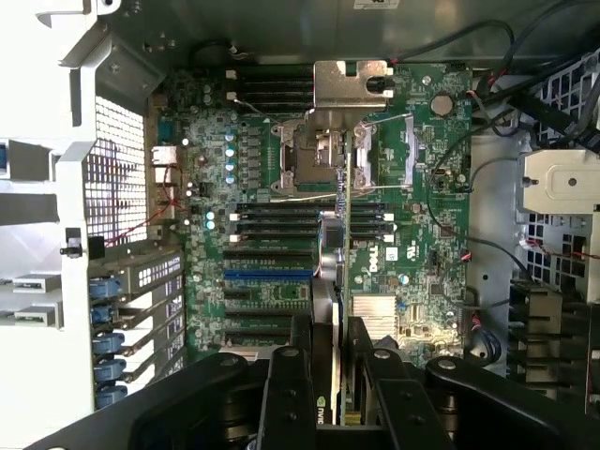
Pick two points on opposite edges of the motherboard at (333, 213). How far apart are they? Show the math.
True size ≈ 28.8 cm
Edge pixels: (176, 212), (468, 215)
Apparent size = √((468 − 176)² + (215 − 212)²) = 292 px
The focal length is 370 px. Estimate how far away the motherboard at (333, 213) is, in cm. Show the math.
Depth = focal length × true size ÷ apparent size = 370 × 28.8 ÷ 292 = 36.5 cm
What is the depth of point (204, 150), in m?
0.368
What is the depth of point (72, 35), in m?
0.220
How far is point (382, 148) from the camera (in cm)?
35.7
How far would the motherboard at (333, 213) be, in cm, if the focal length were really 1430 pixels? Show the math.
Depth = focal length × true size ÷ apparent size = 1430 × 28.8 ÷ 292 = 141.0 cm
